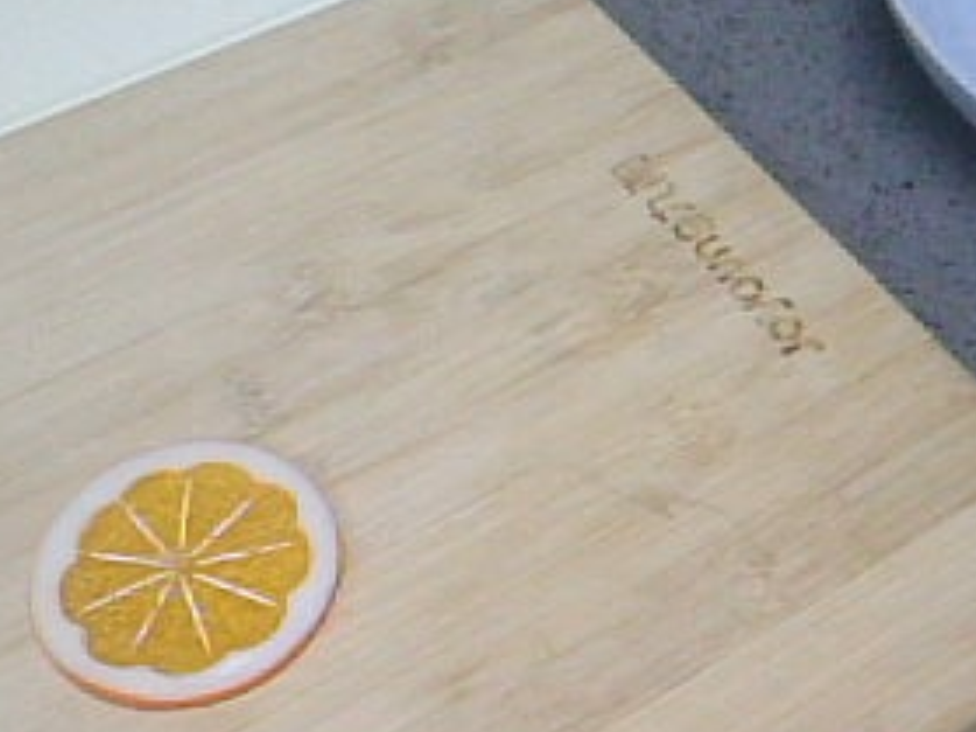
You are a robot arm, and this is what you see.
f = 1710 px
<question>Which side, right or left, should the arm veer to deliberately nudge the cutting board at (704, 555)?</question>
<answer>right</answer>
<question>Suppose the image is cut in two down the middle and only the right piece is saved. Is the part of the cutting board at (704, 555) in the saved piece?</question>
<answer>yes</answer>
